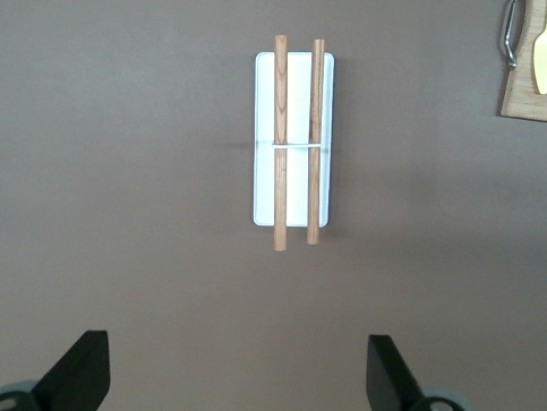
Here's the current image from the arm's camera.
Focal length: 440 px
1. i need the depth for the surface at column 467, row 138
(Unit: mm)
About 615mm.
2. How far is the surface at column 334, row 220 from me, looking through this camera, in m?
0.641m, roughly.
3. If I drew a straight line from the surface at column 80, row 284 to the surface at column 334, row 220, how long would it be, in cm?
Looks like 39.9cm.
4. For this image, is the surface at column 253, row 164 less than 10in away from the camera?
No
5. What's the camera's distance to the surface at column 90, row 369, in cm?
The surface at column 90, row 369 sits about 13.7cm away.
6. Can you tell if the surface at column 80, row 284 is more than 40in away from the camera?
No
